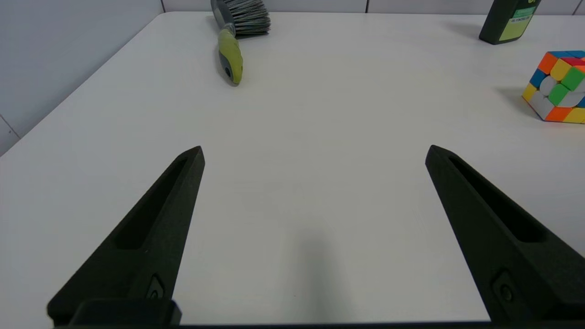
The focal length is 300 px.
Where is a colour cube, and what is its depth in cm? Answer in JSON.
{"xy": [553, 95], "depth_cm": 30.6}
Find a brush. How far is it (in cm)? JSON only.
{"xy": [242, 18], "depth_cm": 47.4}
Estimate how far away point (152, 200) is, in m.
0.088
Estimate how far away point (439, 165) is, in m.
0.111
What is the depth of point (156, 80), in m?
0.384
